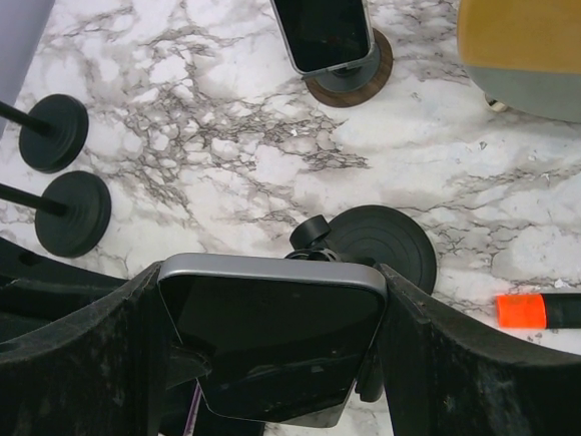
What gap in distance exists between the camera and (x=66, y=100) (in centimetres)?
53.4

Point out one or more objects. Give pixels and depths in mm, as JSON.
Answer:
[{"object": "dark phone", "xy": [267, 352], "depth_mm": 143}]

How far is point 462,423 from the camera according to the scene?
0.069m

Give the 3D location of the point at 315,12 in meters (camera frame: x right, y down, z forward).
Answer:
(0.020, -0.170, 0.325)

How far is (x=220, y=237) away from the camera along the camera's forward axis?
42.6cm

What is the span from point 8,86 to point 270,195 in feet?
1.699

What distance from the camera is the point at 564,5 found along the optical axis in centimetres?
20.7

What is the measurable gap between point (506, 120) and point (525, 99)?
2.03 inches

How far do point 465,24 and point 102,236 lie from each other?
437 millimetres

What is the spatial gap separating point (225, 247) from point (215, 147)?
0.384ft

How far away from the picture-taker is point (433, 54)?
15.36 inches

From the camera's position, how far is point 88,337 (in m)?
0.080

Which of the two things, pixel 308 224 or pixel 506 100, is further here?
pixel 506 100

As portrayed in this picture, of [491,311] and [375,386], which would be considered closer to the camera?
[375,386]

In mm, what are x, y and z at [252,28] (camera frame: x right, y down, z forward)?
(-45, -227, 471)

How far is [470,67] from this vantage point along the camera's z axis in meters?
0.284

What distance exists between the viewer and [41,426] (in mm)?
65

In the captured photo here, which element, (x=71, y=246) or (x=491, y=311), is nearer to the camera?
(x=491, y=311)
